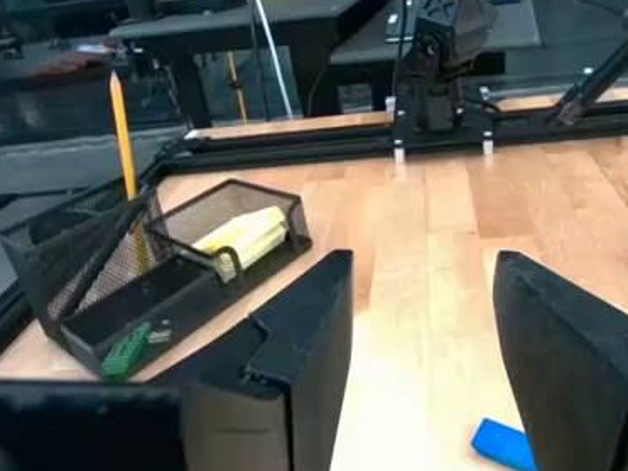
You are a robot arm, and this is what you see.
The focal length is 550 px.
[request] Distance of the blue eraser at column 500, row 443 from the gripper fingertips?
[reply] About 23.0cm.
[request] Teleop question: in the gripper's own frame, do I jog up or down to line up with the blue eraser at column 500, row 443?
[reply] Down.
